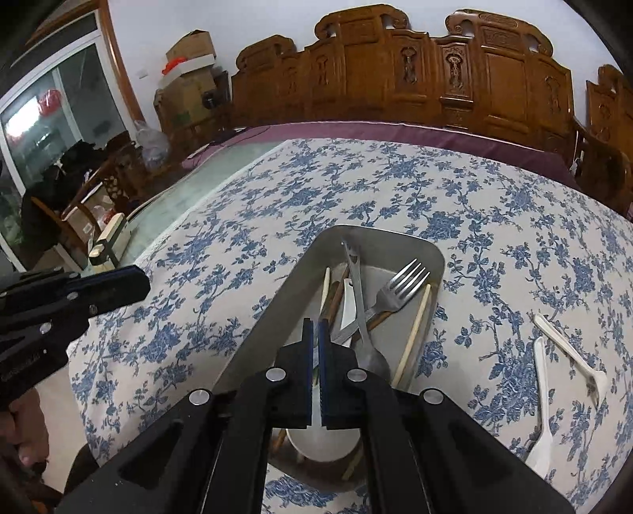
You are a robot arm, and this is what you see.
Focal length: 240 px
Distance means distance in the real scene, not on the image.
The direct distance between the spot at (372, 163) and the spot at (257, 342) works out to 405 millimeters.
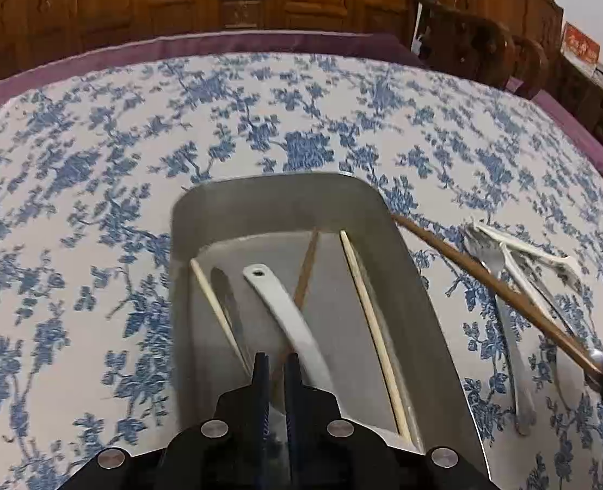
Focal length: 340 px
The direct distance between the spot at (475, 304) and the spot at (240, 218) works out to 180 millimeters.
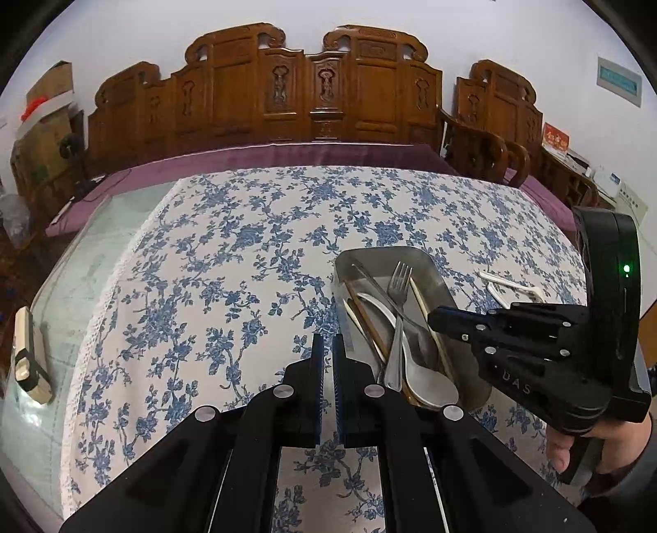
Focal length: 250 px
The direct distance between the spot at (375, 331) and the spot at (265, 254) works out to 198 millimeters.
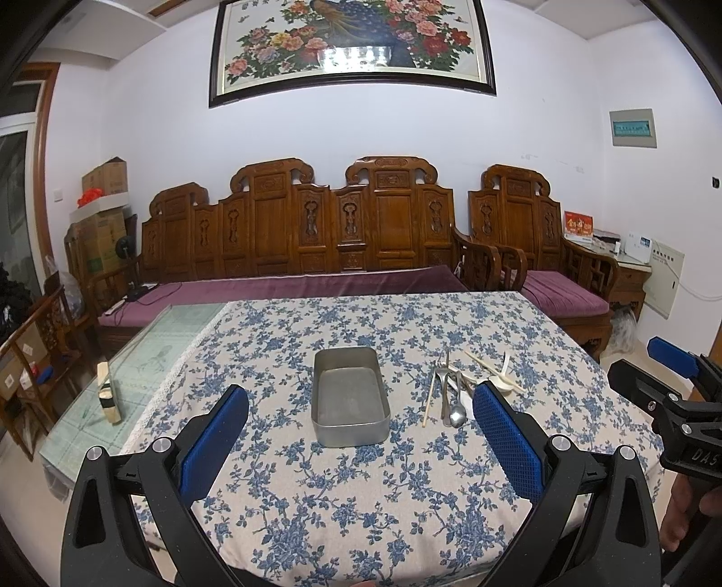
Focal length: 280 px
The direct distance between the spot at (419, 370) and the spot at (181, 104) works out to 2141 millimeters.
